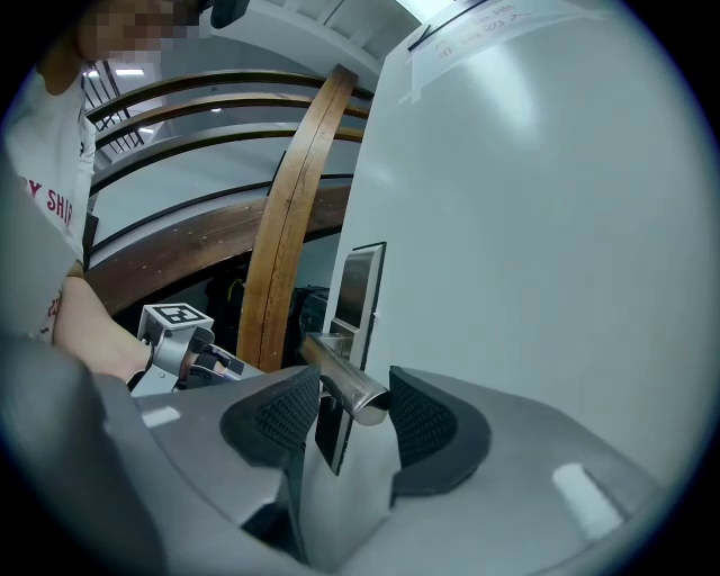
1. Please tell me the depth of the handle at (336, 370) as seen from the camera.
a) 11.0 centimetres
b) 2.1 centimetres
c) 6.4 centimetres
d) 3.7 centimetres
a
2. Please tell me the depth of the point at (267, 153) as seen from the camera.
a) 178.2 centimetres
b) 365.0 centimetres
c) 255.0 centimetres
a
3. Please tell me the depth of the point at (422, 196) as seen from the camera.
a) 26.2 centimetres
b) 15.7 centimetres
b
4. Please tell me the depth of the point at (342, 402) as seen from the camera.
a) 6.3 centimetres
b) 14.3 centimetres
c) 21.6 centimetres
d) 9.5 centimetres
d
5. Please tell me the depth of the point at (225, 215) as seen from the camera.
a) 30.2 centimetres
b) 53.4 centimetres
b
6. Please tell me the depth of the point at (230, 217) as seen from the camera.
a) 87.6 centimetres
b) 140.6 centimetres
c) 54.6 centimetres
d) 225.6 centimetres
c
